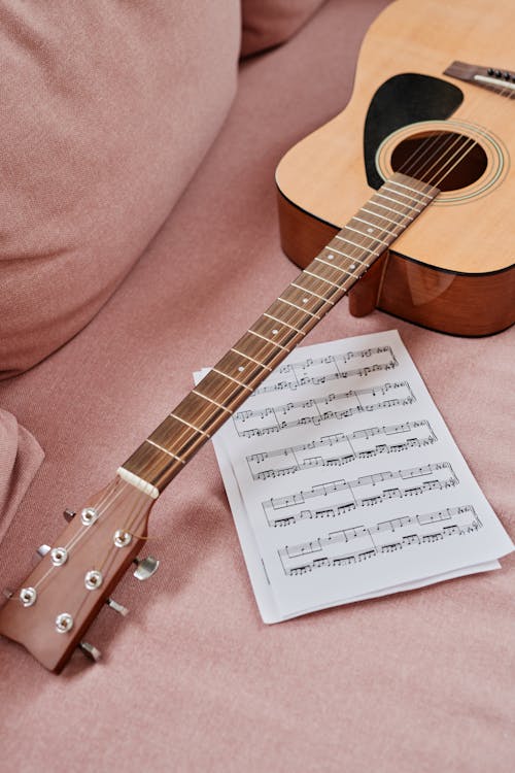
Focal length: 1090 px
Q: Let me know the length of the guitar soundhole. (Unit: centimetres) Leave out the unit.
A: 10.1
